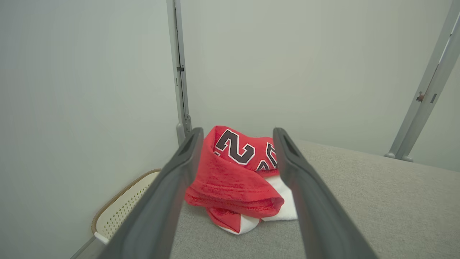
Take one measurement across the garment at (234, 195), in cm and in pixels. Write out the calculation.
True span: about 15.3 cm
Opposite edges: (224, 228), (255, 137)
Span in pixels = sqrt((255 - 224)^2 + (228 - 137)^2) = 96 px
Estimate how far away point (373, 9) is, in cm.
54.7
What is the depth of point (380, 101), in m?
0.638
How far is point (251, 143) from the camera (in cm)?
30.9
